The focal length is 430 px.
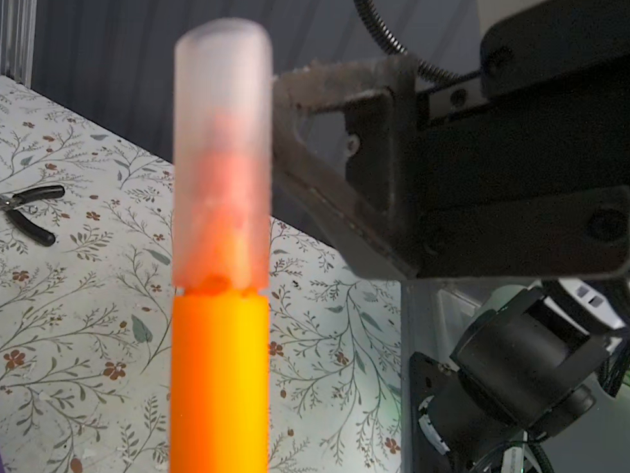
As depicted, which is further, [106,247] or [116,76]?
[116,76]

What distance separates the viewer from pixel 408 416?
17.67 inches

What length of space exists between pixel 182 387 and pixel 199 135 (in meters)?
0.033

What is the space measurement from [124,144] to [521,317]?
1.790 feet

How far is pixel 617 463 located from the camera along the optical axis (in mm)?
557

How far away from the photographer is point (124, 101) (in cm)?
68.8

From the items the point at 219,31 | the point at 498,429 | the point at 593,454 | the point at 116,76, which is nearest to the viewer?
the point at 219,31

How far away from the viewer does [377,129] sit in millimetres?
148

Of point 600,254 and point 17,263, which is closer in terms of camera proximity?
point 600,254

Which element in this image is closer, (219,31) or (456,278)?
(219,31)

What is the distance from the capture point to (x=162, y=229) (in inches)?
19.67

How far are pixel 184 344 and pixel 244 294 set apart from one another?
11 mm

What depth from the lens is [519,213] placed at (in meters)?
0.135

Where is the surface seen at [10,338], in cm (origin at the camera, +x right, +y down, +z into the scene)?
(-23.6, 7.4, 28.9)

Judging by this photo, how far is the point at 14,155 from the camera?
0.472 metres

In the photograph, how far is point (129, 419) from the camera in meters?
0.292

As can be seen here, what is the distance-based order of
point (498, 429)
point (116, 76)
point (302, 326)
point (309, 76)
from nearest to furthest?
point (309, 76) < point (498, 429) < point (302, 326) < point (116, 76)

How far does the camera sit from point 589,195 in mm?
126

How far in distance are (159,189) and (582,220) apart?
52.7 centimetres

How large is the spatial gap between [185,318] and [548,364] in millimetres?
357

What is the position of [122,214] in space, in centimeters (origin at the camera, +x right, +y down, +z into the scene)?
(-23.2, -2.5, 48.3)

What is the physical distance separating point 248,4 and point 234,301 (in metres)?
0.635

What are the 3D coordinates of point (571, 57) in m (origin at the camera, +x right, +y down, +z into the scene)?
(0.061, -0.041, 0.129)
